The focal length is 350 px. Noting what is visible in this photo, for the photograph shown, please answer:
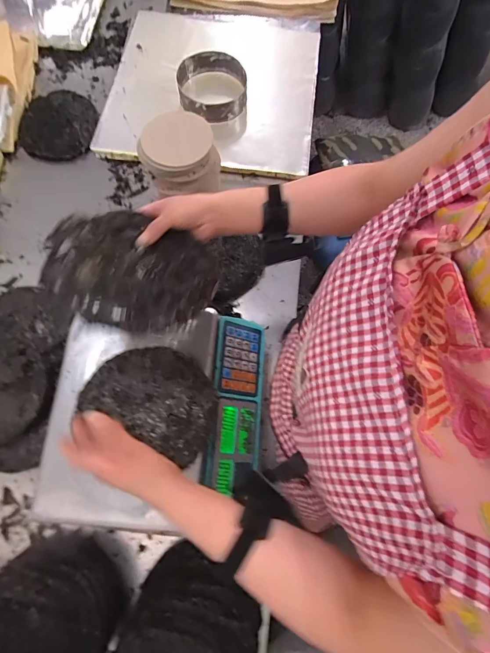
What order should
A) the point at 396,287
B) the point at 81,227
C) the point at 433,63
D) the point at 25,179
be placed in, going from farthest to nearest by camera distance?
the point at 433,63 → the point at 25,179 → the point at 81,227 → the point at 396,287

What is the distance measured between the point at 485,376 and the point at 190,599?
1.808 feet

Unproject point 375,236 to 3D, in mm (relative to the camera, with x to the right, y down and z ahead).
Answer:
(101, -70, 269)

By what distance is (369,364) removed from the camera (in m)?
0.24

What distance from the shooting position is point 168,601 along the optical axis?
0.51m

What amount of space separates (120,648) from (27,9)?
1562mm

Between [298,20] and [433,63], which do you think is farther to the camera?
[433,63]

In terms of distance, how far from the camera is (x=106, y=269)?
411 millimetres

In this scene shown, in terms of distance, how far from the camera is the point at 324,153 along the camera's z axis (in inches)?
40.96

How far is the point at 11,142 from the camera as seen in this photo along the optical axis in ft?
2.88

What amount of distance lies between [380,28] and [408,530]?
1640 millimetres

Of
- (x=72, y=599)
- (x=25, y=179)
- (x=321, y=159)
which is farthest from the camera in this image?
(x=321, y=159)

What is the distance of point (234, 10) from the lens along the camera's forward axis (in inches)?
37.59

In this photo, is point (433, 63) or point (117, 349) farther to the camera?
point (433, 63)

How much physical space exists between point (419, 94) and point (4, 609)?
75.50 inches

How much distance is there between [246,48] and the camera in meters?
0.91

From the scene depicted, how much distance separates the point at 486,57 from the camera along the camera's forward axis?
54.30 inches

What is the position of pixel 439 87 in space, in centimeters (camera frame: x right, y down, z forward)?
(79.3, -97.4, 141.5)

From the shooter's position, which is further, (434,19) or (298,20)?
(434,19)

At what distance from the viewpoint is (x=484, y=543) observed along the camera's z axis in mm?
171

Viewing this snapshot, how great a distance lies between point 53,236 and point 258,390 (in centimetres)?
38.8

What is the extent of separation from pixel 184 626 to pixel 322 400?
1.453 ft

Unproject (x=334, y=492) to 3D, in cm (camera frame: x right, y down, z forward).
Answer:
(6.6, 12.1, 25.3)
